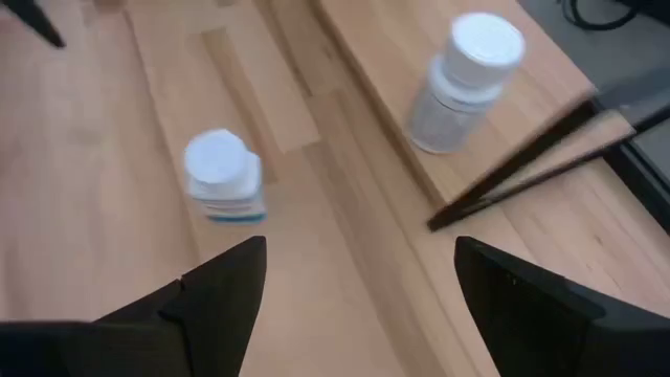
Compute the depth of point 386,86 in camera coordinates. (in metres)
~0.299 metres.
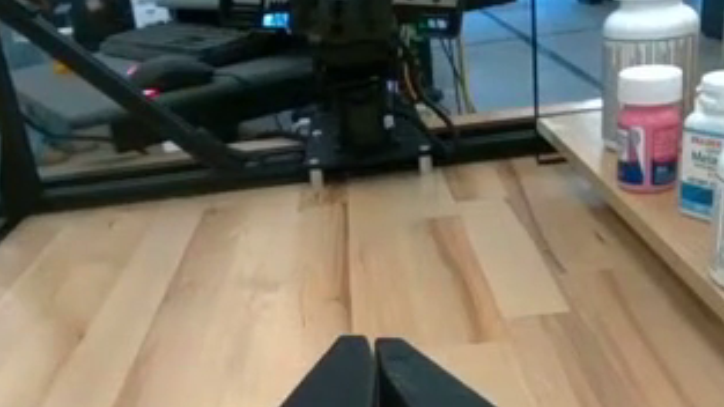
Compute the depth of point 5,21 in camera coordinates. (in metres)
~0.691 metres.
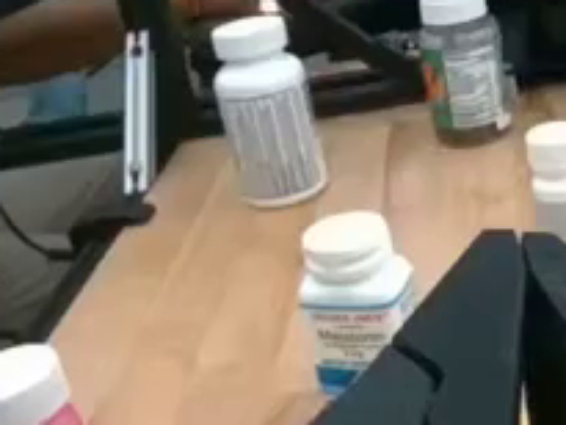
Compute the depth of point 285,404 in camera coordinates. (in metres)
~0.448 metres.
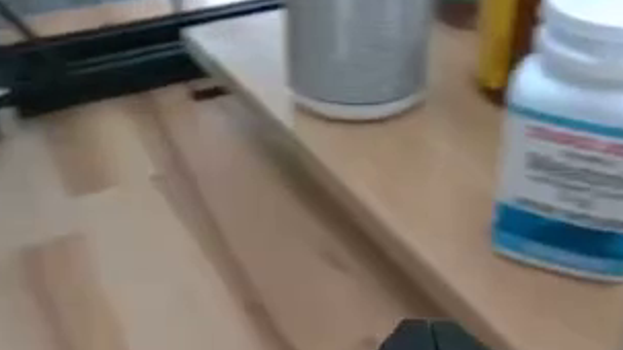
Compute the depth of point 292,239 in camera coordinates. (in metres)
~0.309 metres.
